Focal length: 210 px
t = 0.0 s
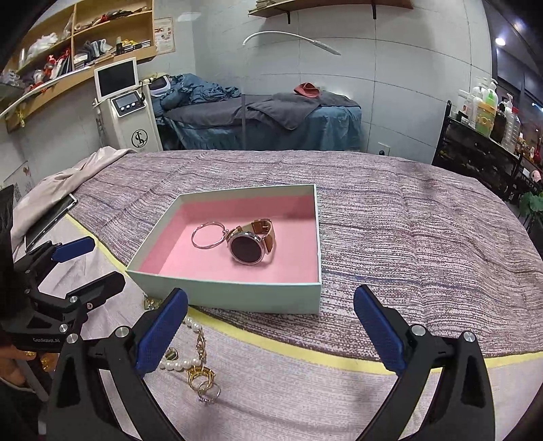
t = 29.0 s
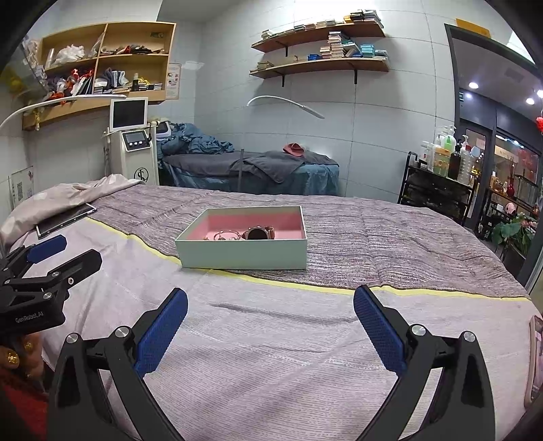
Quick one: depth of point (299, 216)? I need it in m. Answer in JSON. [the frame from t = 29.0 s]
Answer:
{"value_m": 0.411}
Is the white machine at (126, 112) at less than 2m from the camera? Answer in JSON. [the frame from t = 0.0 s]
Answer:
{"value": true}
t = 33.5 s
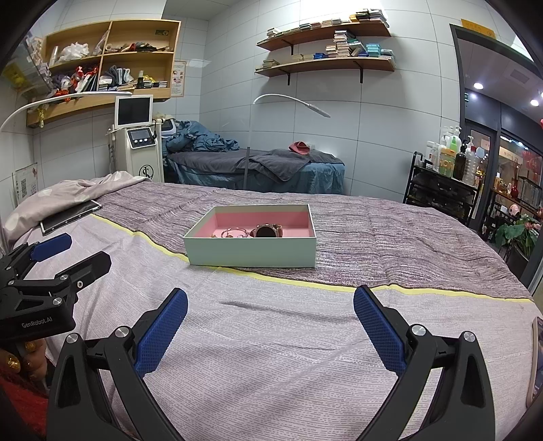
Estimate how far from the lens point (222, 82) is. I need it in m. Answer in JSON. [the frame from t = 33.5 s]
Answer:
{"value_m": 2.087}
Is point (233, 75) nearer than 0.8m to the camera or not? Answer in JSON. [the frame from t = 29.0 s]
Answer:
{"value": false}
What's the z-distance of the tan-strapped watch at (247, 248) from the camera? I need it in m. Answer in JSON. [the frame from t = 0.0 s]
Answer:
{"value_m": 0.220}
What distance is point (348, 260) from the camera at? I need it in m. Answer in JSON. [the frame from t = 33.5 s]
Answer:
{"value_m": 0.305}
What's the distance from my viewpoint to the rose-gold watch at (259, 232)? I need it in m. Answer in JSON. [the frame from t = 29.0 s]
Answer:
{"value_m": 0.348}
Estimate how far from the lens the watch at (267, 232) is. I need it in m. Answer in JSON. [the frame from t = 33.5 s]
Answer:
{"value_m": 0.349}
